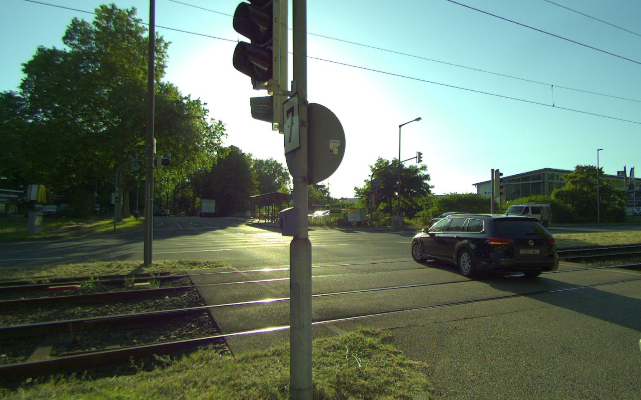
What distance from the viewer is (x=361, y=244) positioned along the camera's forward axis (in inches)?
620

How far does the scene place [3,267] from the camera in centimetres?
862

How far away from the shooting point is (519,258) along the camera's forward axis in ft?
23.6

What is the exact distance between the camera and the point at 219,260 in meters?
10.3

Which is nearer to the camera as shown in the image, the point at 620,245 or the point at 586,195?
the point at 620,245

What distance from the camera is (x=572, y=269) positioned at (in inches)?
350

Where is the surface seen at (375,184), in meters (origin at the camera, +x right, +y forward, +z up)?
(5.85, 37.90, 1.63)

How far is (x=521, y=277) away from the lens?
7.73 m

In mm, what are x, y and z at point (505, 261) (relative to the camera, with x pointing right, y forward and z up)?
(3714, 7193, -1197)

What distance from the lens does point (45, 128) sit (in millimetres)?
33601

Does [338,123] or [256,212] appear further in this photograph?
[256,212]

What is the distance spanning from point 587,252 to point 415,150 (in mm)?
16348

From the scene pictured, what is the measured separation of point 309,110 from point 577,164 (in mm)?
64942

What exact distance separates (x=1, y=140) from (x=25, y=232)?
663cm

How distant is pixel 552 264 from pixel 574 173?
58052 millimetres

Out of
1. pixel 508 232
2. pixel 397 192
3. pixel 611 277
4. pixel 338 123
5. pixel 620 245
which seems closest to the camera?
pixel 338 123

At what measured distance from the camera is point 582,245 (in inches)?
620

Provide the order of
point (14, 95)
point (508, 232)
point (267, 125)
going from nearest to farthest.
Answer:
point (267, 125) < point (508, 232) < point (14, 95)

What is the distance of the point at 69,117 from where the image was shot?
36.1 meters

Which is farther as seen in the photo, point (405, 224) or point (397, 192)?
point (397, 192)

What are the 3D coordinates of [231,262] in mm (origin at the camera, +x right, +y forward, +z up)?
(-2626, 10366, -1764)

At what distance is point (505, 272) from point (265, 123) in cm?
773

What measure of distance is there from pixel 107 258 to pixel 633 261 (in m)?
16.5
